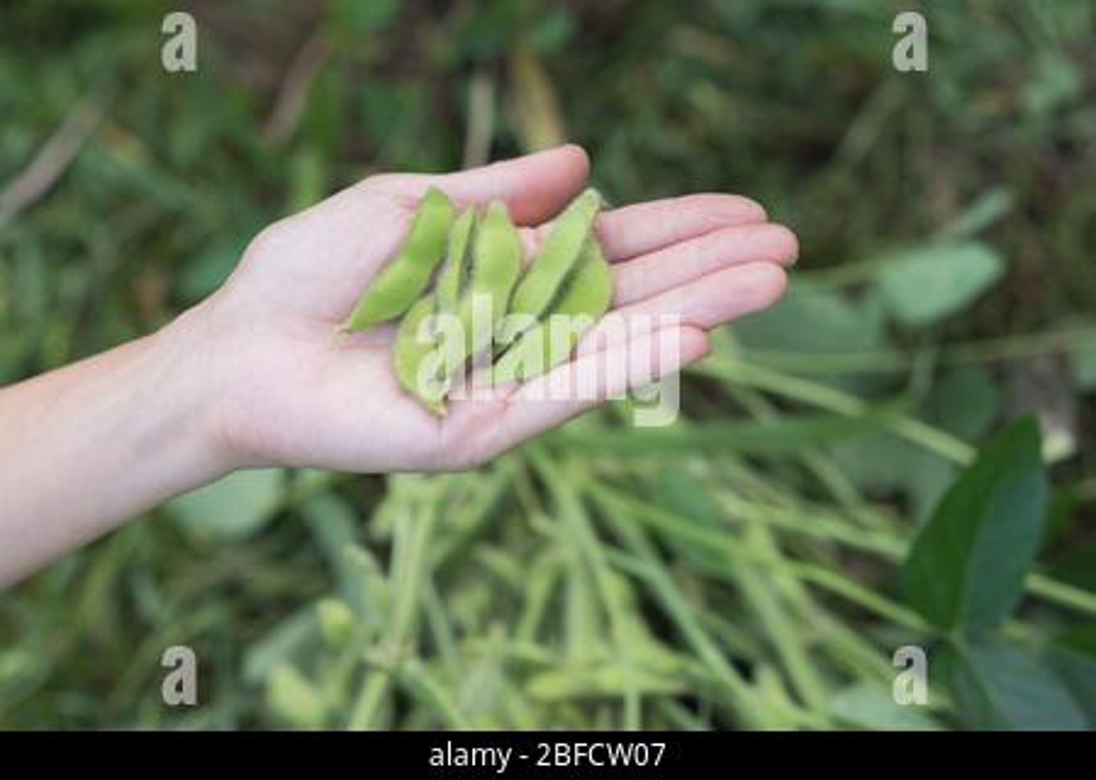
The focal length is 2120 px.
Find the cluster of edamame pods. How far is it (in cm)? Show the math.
Location: (485, 296)
Endpoints: (344, 330), (605, 259)
Size in pixels = sqrt((605 - 344)**2 + (330 - 259)**2) = 270 px
Real size ~ 7.6 cm
Distance from the camera = focal length * real size / size in pixels = 2120 * 7.6 / 270 = 59.7 cm
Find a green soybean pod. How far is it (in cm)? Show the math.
Location: (490, 276)
Endpoints: (473, 354), (502, 205)
Size in pixels = sqrt((502 - 473)**2 + (354 - 205)**2) = 152 px
Real size ~ 4.3 cm
Distance from the camera = focal length * real size / size in pixels = 2120 * 4.3 / 152 = 60.0 cm
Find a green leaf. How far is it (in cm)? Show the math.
Location: (982, 535)
Endpoints: (938, 625), (1033, 420)
Size in pixels = sqrt((1033 - 938)**2 + (625 - 420)**2) = 226 px
Real size ~ 6.7 cm
Distance from the camera = focal length * real size / size in pixels = 2120 * 6.7 / 226 = 62.8 cm
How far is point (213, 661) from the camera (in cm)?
79.2
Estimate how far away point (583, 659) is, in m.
0.697
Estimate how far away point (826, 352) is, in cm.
79.5
